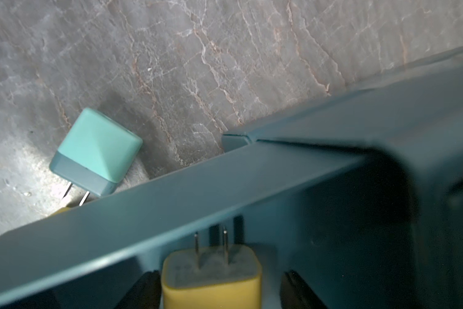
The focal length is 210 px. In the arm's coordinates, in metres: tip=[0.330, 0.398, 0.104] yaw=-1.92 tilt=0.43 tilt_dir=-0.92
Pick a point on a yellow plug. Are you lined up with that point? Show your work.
Yellow plug: pixel (211, 281)
Going straight down, the gripper lands at: (221, 281)
Gap right in the picture ≈ -0.006 m
Gap up in the picture ≈ 0.008 m
Picture right, in the arm's axes = (cos(yaw), sin(yaw)) = (cos(-1.92), sin(-1.92)) = (-0.342, -0.940)
Picture up, in the arm's axes = (-sin(yaw), cos(yaw)) = (0.940, -0.342)
Move = gap right × picture right + gap up × picture up = -0.006 × (-0.342, -0.940) + 0.008 × (0.940, -0.342) = (0.010, 0.003) m
New position = tip + move = (0.330, 0.398) + (0.010, 0.003) = (0.340, 0.401) m
Distance to move = √(0.010² + 0.003²) = 0.010 m
Lined up (within 0.02 m)? 0.010 < 0.02, so yes
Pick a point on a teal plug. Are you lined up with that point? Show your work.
Teal plug: pixel (97, 150)
Going straight down, the gripper lands at: (221, 281)
Gap right in the picture ≈ -0.068 m
Gap up in the picture ≈ 0.053 m
Picture right, in the arm's axes = (cos(yaw), sin(yaw)) = (cos(-1.92), sin(-1.92)) = (-0.342, -0.940)
Picture up, in the arm's axes = (-sin(yaw), cos(yaw)) = (0.940, -0.342)
Move = gap right × picture right + gap up × picture up = -0.068 × (-0.342, -0.940) + 0.053 × (0.940, -0.342) = (0.073, 0.046) m
New position = tip + move = (0.330, 0.398) + (0.073, 0.046) = (0.403, 0.444) m
Distance to move = √(0.073² + 0.046²) = 0.086 m
Lined up (within 0.02 m)? 0.086 ≥ 0.02, so no
